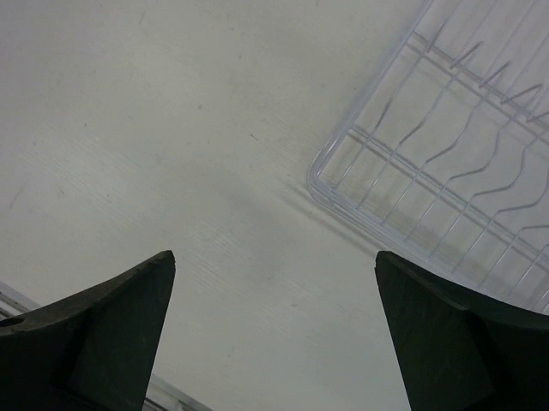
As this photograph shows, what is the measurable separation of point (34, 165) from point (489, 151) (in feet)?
1.511

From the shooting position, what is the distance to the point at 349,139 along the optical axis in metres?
0.339

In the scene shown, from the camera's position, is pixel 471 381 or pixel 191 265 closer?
pixel 471 381

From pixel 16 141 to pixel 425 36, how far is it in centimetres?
41.8

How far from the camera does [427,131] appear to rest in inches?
13.42

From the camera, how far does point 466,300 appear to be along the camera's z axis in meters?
0.088

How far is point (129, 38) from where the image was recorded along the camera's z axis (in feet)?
1.068

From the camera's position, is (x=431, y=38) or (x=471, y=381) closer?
(x=471, y=381)

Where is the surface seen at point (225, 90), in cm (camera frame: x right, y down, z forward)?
(-5.3, -11.6, 33.2)

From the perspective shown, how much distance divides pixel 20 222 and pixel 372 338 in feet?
1.250

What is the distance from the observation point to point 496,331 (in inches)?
2.70

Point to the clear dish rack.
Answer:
(463, 163)

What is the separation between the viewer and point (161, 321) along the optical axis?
0.131 m

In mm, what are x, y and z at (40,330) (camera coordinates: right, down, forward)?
(-48, 25, 67)

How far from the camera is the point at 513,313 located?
0.257 feet

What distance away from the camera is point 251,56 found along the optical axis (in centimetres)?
33.0

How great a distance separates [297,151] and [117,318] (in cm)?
26.6
